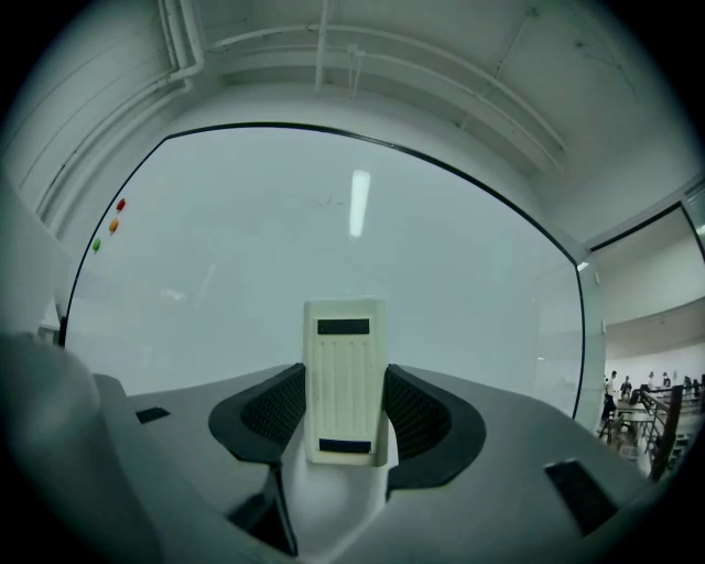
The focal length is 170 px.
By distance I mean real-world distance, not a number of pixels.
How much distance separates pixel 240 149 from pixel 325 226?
225mm

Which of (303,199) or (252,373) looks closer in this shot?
(252,373)

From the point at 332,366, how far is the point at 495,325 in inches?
7.30

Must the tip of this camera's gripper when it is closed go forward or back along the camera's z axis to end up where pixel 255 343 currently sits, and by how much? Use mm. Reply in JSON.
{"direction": "forward", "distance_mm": 21}

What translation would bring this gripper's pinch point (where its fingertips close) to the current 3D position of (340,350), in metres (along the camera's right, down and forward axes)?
(0.001, -0.013, -0.014)

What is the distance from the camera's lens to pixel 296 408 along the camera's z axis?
78 mm

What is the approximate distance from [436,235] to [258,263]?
0.195 meters

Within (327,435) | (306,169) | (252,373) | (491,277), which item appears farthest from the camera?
(306,169)

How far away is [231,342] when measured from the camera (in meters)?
0.125

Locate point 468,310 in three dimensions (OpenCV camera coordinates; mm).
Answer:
(124, 30, 154)

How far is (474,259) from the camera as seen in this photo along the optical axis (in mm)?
173

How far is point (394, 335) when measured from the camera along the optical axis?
141mm

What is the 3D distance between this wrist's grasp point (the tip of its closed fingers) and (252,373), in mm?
85

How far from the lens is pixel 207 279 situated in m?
0.139

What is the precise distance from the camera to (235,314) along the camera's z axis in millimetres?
132

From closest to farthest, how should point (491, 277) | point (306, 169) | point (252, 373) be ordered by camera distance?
point (252, 373) < point (491, 277) < point (306, 169)

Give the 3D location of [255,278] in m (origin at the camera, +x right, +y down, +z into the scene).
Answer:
(-0.092, -0.003, 0.144)

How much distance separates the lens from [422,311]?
149 millimetres

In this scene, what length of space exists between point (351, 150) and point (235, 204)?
0.179 metres

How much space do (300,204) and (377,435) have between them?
21.5 cm

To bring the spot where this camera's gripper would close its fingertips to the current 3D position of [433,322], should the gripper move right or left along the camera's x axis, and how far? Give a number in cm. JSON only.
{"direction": "right", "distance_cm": 8.5}

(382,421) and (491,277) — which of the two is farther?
(491,277)

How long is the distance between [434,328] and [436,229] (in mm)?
114

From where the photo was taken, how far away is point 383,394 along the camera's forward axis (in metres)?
0.085

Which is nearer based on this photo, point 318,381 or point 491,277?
point 318,381

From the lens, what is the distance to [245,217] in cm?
16.2

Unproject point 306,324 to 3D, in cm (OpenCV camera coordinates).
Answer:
(-2.8, 2.6, 9.8)
